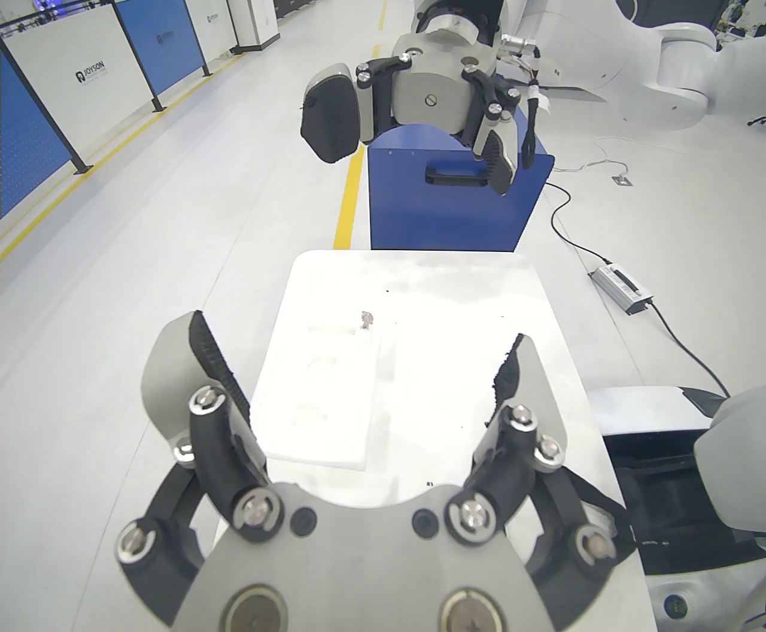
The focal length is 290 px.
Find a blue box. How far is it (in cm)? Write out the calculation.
Position in the image: (454, 198)
Edge pixels: (368, 186), (541, 190)
Apparent size = sqrt((541 - 368)**2 + (190 - 186)**2) = 173 px
Real size ~ 40.5 cm
Distance = focal length * real size / apparent size = 290 * 40.5 / 173 = 67.9 cm
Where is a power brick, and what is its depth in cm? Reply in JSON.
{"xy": [621, 287], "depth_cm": 133.1}
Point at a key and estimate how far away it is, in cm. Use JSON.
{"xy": [365, 317], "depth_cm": 57.0}
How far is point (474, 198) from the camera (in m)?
0.682
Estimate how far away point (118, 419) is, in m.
1.110
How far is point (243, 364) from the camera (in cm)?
124.4
